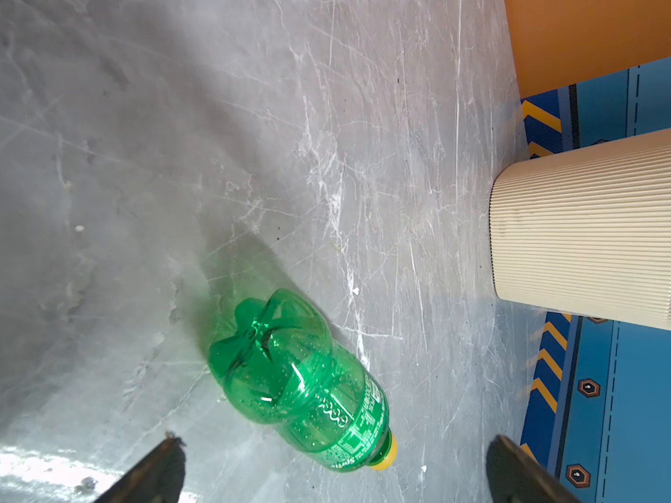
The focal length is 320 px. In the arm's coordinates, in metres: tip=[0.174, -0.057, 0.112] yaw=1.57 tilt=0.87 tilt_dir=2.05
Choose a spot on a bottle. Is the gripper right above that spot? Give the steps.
Bottle: pixel (290, 377)
Where the gripper would land: (222, 387)
Gap right in the image ≈ 0.023 m
Gap up in the image ≈ 0.002 m
Image right, in the arm's axes = (cos(yaw), sin(yaw)) = (cos(1.57), sin(1.57)) = (0.001, 1.000)
Image up, in the arm's axes = (-sin(yaw), cos(yaw)) = (-1.000, 0.001)
Move = gap right × image right + gap up × image up = 0.023 × (0.001, 1.000) + 0.002 × (-1.000, 0.001) = (-0.002, 0.023) m
Target = tip + move = (0.174, -0.057) + (-0.002, 0.023) = (0.172, -0.034) m
Distance to move = √((-0.002)² + 0.023²) = 0.023 m
Lined up (within 0.02 m)? 0.023 ≥ 0.02, so no
